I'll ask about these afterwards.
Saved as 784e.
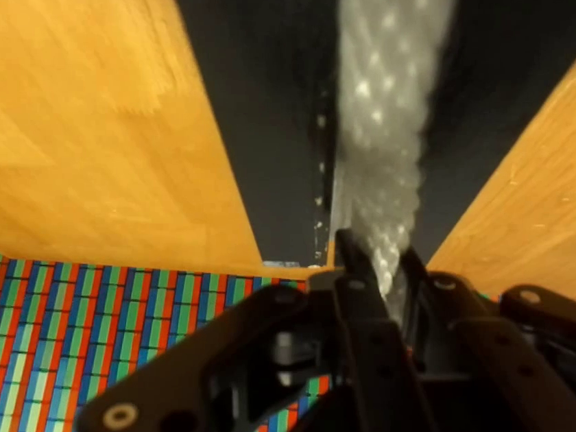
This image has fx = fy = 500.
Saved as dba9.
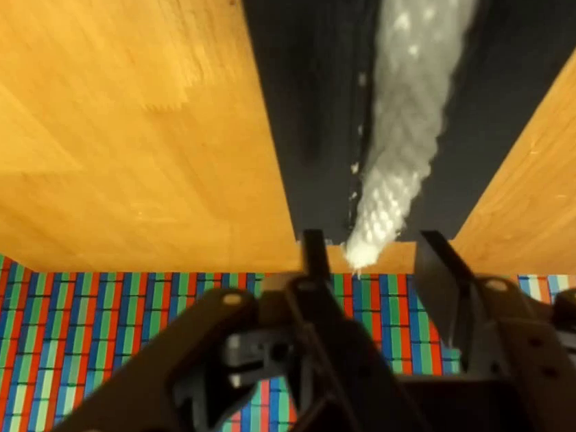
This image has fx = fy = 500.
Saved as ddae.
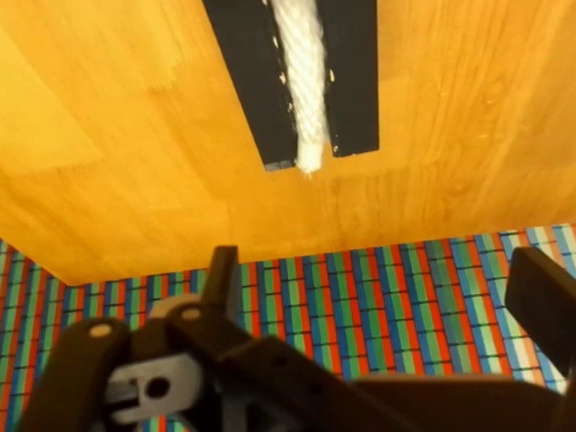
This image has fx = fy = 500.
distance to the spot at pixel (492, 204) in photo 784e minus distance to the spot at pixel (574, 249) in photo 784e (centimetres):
-5.8
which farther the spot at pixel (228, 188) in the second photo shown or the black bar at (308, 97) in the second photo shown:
spot at pixel (228, 188) in the second photo shown
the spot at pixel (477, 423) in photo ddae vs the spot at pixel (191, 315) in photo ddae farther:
spot at pixel (191, 315) in photo ddae
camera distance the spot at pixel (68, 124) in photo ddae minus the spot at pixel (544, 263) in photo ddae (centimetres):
19.7
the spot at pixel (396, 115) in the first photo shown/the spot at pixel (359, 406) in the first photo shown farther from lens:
spot at pixel (396, 115) in the first photo shown
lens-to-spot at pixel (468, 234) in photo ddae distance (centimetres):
53.5
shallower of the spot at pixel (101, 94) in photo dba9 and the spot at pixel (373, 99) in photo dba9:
spot at pixel (373, 99) in photo dba9
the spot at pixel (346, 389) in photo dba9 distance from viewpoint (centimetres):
8.4
